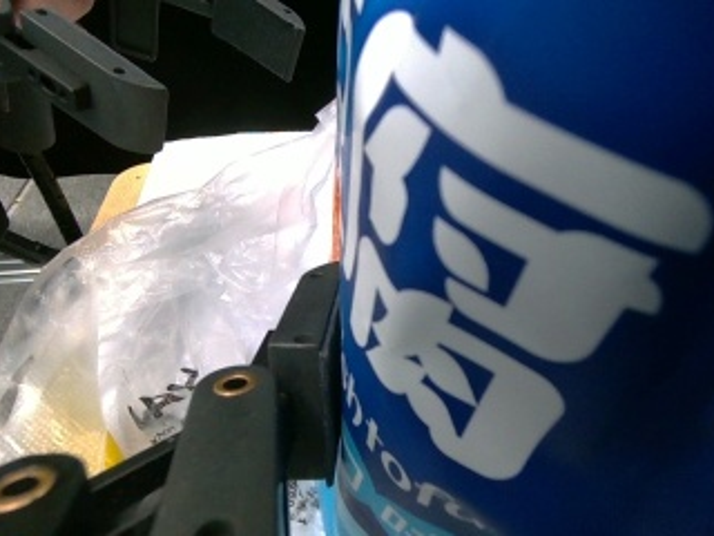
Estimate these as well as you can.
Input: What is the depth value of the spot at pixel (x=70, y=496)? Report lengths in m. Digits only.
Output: 0.060
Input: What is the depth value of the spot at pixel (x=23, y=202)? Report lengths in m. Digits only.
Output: 1.432
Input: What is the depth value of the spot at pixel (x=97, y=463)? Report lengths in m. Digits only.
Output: 0.133
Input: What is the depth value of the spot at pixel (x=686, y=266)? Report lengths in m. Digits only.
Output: 0.041
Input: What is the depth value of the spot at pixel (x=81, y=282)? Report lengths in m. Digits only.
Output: 0.188
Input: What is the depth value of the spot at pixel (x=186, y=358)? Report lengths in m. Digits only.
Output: 0.202
